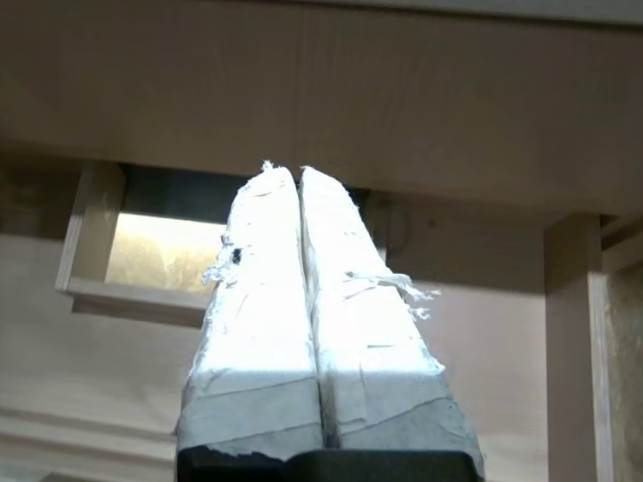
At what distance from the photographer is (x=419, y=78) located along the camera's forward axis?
1.344 feet

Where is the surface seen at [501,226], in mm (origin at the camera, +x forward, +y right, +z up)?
(833, 255, 22)

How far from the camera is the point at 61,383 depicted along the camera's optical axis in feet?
2.368

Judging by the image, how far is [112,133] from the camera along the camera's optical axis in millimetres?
542

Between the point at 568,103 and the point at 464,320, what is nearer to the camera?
the point at 568,103

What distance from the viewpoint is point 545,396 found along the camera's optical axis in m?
0.774

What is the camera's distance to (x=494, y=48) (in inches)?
14.46

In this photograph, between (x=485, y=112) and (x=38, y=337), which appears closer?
(x=485, y=112)

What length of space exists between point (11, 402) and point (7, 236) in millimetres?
239

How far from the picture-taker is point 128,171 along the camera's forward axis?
32.85 inches

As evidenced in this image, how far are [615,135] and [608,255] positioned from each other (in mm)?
341

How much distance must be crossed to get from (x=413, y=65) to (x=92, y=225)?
498 millimetres

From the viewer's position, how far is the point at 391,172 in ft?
1.894

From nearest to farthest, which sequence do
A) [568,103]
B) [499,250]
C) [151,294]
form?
1. [568,103]
2. [151,294]
3. [499,250]

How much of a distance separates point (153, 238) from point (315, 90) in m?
0.470

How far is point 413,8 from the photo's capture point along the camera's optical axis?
1.096 feet

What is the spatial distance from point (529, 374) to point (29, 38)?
2.337ft

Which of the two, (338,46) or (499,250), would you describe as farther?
(499,250)

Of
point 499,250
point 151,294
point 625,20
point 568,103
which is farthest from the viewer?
point 499,250

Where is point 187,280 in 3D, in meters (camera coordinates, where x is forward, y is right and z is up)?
(0.799, -0.198, -0.058)

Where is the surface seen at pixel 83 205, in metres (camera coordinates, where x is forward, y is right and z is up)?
(0.676, -0.307, 0.046)

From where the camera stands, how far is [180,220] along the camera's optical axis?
0.833 metres

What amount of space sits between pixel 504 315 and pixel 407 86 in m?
0.474
